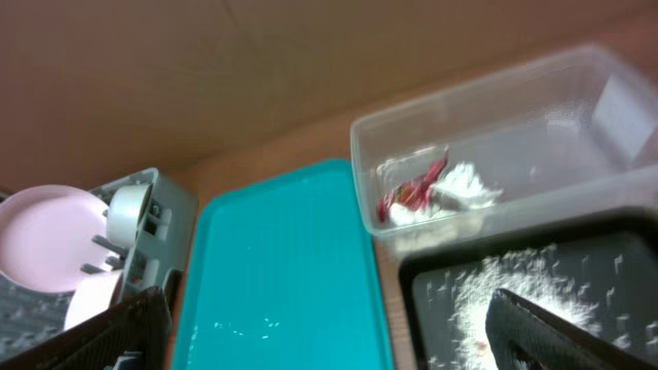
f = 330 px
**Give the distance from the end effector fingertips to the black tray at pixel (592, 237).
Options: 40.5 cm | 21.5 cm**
40.5 cm

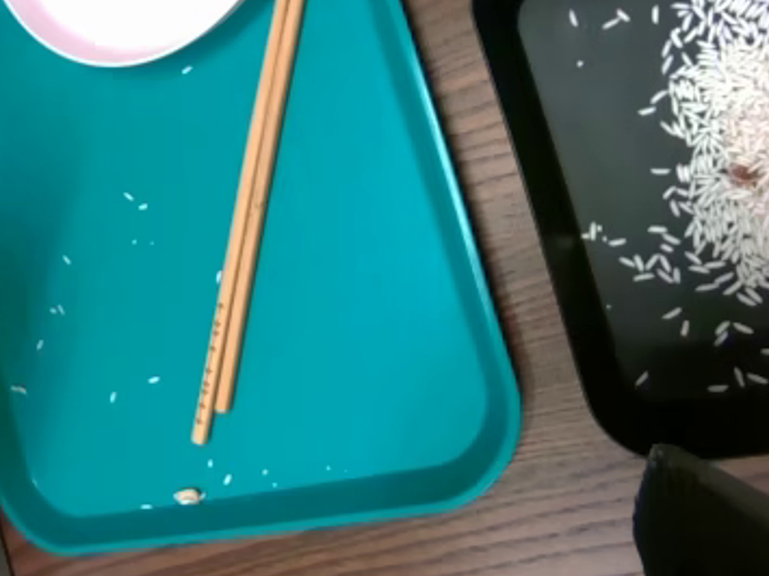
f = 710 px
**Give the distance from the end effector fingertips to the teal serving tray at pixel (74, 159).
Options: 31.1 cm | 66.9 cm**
31.1 cm

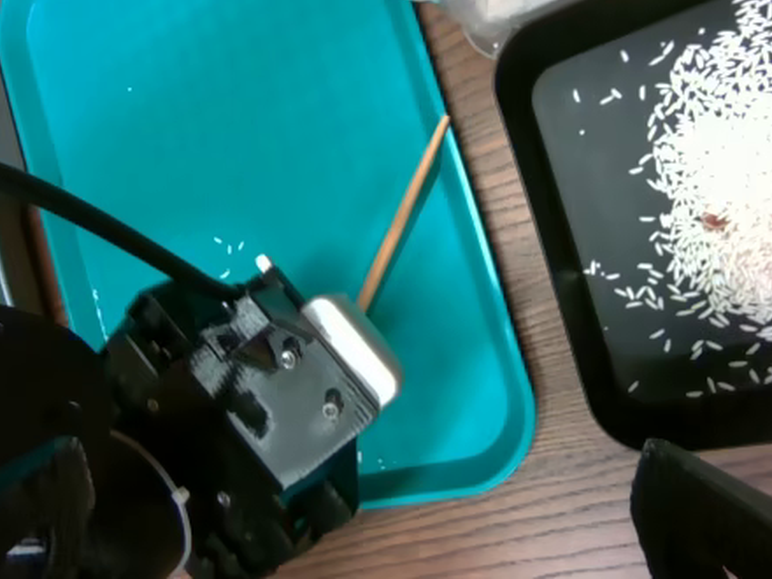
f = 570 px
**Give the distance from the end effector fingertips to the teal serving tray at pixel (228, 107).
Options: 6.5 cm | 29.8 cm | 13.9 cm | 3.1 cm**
29.8 cm

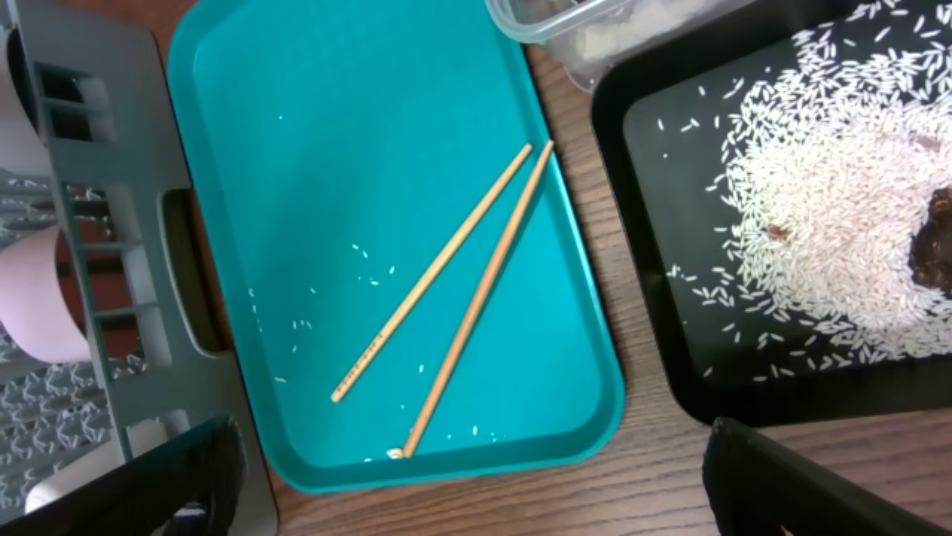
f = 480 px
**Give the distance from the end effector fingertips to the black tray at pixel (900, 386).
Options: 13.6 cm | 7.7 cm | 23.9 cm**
23.9 cm

